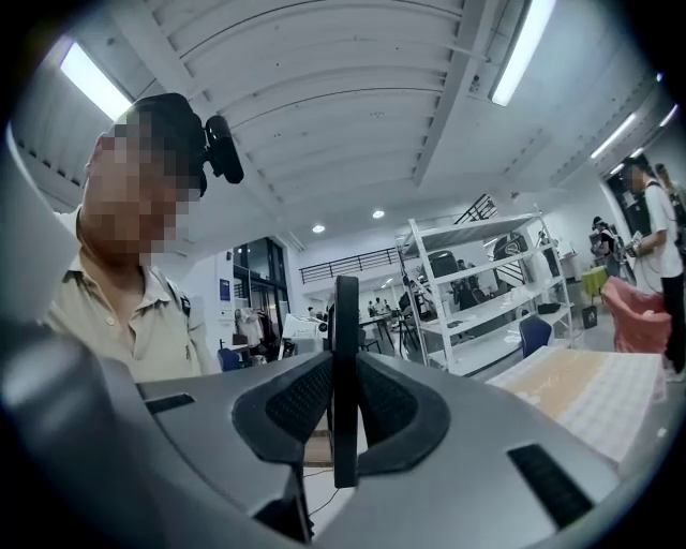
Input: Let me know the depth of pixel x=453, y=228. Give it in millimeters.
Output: I'd estimate 1293 mm.
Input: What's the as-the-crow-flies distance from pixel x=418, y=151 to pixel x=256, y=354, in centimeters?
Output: They're about 537 cm apart.
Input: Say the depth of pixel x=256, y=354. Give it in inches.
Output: About 149 in from the camera.
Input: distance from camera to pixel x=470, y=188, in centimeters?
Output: Pixel x=470, y=188 sits about 199 cm away.
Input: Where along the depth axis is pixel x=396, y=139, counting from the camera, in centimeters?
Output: About 139 cm from the camera.
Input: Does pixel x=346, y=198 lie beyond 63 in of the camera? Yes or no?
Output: yes
